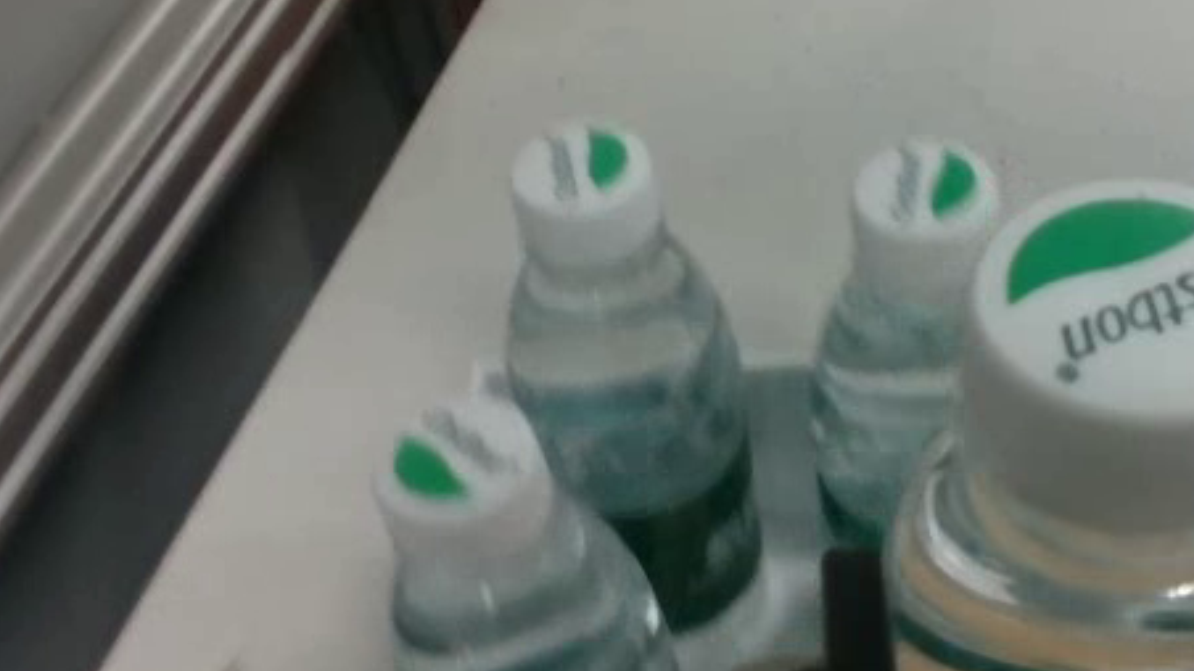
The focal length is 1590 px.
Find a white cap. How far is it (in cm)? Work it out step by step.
Pixel: (585, 188)
Edges: (566, 122), (601, 263)
Span in the image = √((601 - 566)² + (263 - 122)²) = 145 px
True span ≈ 3.3 cm
Depth = focal length × true span / span in the image = 1590 × 3.3 / 145 = 36.2 cm
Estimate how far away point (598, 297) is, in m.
0.36
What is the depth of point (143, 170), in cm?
73.3
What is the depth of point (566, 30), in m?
0.69
